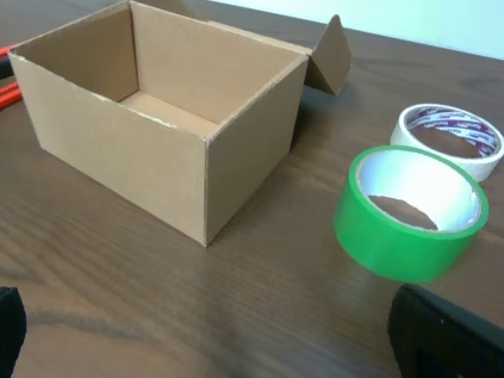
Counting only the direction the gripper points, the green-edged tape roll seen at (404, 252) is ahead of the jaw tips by 13 cm.
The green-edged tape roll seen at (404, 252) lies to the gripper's right.
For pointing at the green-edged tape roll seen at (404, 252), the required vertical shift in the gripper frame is down.
